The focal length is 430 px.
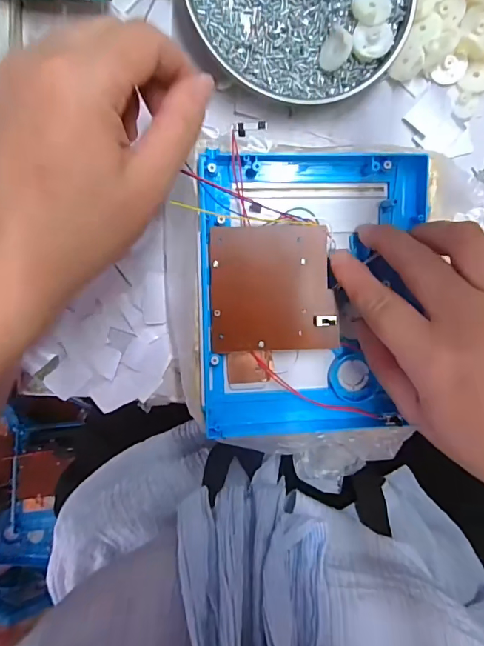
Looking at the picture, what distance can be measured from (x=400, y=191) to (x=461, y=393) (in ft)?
0.413

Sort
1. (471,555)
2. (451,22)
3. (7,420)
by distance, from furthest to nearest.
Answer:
1. (7,420)
2. (471,555)
3. (451,22)

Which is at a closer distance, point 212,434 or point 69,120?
point 69,120

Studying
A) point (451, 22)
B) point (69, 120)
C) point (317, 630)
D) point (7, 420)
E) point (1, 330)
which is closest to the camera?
point (69, 120)

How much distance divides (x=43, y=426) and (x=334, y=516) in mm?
544

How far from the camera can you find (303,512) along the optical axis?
0.275 m

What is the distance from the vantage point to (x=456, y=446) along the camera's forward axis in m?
0.192

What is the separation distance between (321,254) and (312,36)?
13.6 centimetres

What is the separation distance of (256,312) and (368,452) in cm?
11.6

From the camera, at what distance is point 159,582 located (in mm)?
222

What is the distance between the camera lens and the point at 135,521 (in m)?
0.336

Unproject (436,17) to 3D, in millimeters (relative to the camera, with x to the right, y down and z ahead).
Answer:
(122, -191, 245)

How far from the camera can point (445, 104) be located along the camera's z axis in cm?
25.8

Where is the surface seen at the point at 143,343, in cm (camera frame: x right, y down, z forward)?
(-6.5, 1.2, 28.7)

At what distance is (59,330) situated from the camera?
282 millimetres

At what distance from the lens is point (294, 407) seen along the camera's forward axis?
262mm

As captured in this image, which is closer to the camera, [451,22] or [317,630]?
[317,630]

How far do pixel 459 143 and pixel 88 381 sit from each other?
29.5cm

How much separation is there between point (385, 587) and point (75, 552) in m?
0.241

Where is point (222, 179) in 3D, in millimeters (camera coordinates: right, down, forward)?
(-11, -83, 238)

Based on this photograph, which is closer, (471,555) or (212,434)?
(212,434)

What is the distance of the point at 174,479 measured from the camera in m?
0.356

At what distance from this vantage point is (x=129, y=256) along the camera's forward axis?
0.903 feet
